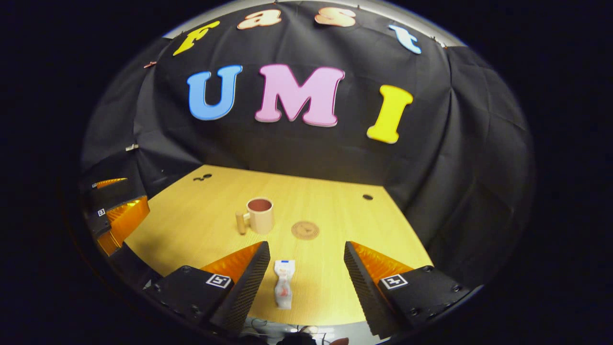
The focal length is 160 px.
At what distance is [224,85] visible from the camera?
1.656 feet

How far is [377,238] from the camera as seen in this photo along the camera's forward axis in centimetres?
40.8

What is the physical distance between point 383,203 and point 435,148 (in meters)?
0.454

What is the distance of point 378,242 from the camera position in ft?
1.283

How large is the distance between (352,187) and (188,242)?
0.744m

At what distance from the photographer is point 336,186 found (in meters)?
0.744

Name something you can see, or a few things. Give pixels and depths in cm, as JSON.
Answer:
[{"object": "cup", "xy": [260, 215], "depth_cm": 38.0}, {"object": "small white toothpaste tube", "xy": [283, 290], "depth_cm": 22.5}]

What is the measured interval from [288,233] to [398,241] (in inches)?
13.92

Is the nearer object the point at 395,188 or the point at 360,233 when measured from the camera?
the point at 360,233

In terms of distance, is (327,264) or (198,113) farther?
(198,113)

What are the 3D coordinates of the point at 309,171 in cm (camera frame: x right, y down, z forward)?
(1.3, -2.8, 76.6)

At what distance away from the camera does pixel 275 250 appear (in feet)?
1.161

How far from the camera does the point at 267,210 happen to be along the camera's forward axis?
0.385 m

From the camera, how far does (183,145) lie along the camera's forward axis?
63.5 centimetres

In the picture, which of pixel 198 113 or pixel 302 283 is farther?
pixel 198 113

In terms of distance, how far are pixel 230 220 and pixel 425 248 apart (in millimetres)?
947

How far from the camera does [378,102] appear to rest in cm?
53.8

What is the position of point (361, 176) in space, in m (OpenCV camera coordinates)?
(0.279, -0.001, 0.756)
